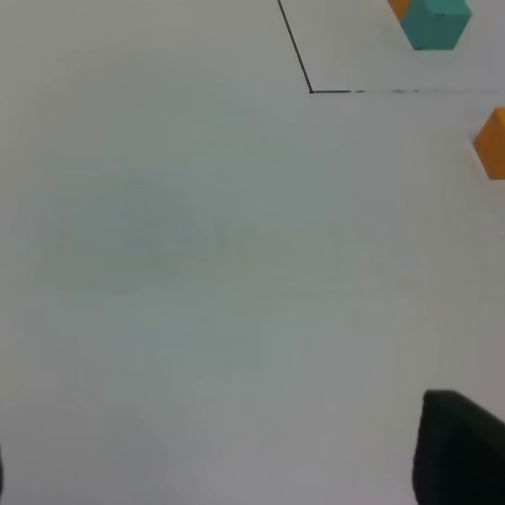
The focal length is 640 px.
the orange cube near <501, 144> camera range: 48.2 cm.
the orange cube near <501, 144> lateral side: Right.
